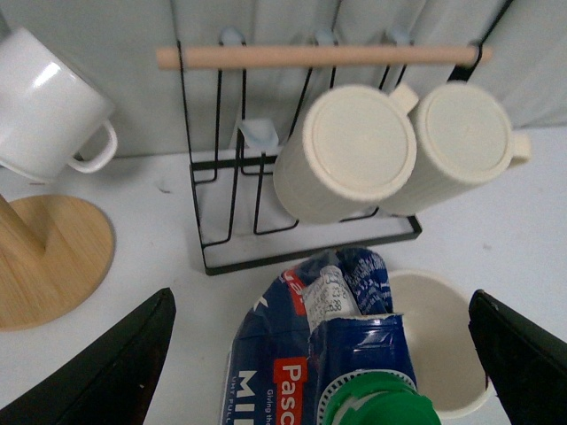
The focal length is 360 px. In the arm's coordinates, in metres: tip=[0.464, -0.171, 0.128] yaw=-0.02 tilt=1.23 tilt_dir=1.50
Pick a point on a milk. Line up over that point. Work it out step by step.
Milk: at (342, 336)
Going straight down, the gripper lands at: (304, 314)
Offset right in the picture ≈ 0.008 m
Offset up in the picture ≈ -0.013 m
Picture right, in the arm's axes = (cos(yaw), sin(yaw)) = (cos(-0.02), sin(-0.02)) = (1.000, -0.020)
Picture up, in the arm's axes = (-sin(yaw), cos(yaw)) = (0.020, 1.000)
Move = offset right × picture right + offset up × picture up = 0.008 × (1.000, -0.020) + (-0.013) × (0.020, 1.000) = (0.008, -0.013) m
Target = tip + move = (0.464, -0.171) + (0.008, -0.013) = (0.472, -0.184) m
Length of the move = √(0.008² + (-0.013)²) = 0.015 m
Already lined up (within 0.02 m)? 0.015 < 0.02, so yes
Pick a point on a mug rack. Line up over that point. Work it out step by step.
Mug rack: at (330, 61)
Going straight down, the gripper lands at: (304, 314)
Offset right in the picture ≈ 0.025 m
Offset up in the picture ≈ 0.187 m
Picture right, in the arm's axes = (cos(yaw), sin(yaw)) = (cos(-0.02), sin(-0.02)) = (1.000, -0.020)
Picture up, in the arm's axes = (-sin(yaw), cos(yaw)) = (0.020, 1.000)
Move = offset right × picture right + offset up × picture up = 0.025 × (1.000, -0.020) + 0.187 × (0.020, 1.000) = (0.029, 0.186) m
Target = tip + move = (0.464, -0.171) + (0.029, 0.186) = (0.493, 0.015) m
Length of the move = √(0.029² + 0.186²) = 0.188 m
Already lined up (within 0.02 m)? 0.188 ≥ 0.02, so no
